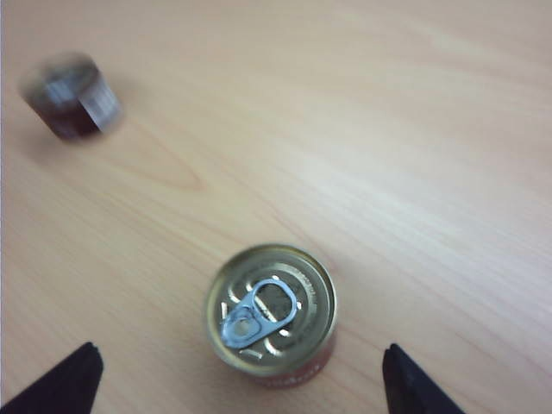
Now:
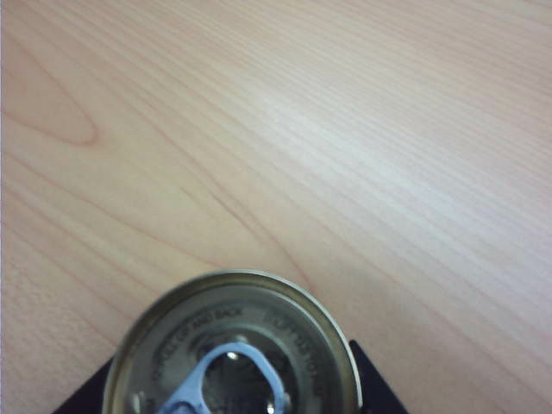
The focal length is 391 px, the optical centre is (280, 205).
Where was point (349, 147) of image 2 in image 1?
[358, 183]
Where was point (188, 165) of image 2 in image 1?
[256, 198]
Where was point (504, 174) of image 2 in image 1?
[462, 195]
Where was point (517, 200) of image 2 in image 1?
[470, 210]
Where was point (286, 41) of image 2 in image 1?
[316, 121]
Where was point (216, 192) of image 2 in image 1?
[274, 214]
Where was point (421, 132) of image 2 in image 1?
[406, 172]
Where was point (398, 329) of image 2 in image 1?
[390, 289]
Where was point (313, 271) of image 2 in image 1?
[336, 257]
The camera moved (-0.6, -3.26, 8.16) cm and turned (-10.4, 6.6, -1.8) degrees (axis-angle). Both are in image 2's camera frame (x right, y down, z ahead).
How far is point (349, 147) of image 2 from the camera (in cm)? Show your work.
Same point in image 1: (358, 183)
Lens distortion: small
Corrected for the turn = (358, 183) rotated by (10.4, -6.6, 1.8) degrees = (315, 113)
Shift in x = 315 - 349 = -34 px
Pixels from centre = 315 - 280 = 35 px
Depth = (focal length * move right - pixels from centre * move ahead) / shift = (391 * (-0.6) - 35 * 8.16) / (-34) = (-234.6 - 285.6) / (-34) = -520.2 / (-34) = 15.3 cm
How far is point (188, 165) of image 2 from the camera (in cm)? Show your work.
Same point in image 1: (256, 198)
Lens distortion: small
Corrected for the turn = (256, 198) rotated by (10.4, -6.6, 1.8) degrees = (211, 124)
Shift in y = 124 - 165 = -41 px
Pixels from centre = 124 - 205 = -81 px
Depth = (focal length * move down - pixels from centre * move ahead) / shift = (391 * (-3.26) - (-81) * 8.16) / (-41) = (-1274.66 - (-660.96)) / (-41) = -613.7 / (-41) = 15.0 cm
